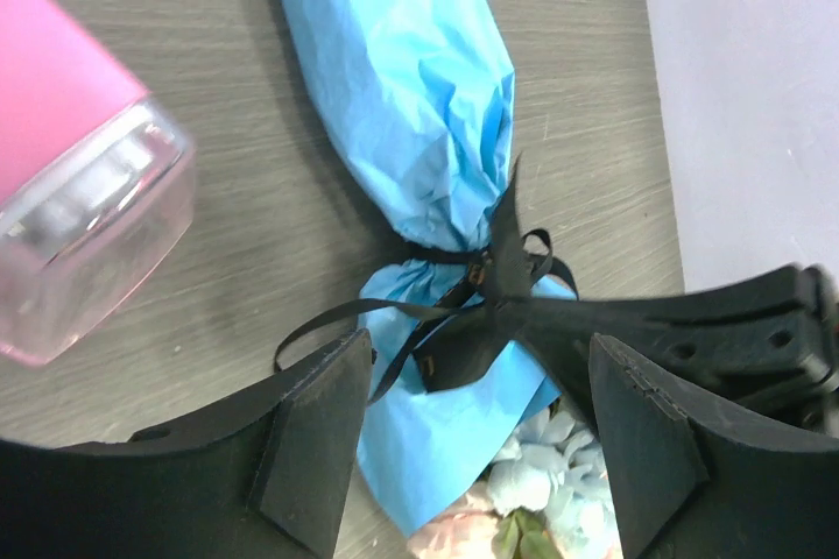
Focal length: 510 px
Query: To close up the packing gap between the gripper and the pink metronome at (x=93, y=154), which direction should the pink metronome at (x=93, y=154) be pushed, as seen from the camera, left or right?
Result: Right
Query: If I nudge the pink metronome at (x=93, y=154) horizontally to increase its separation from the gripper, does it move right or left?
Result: Left
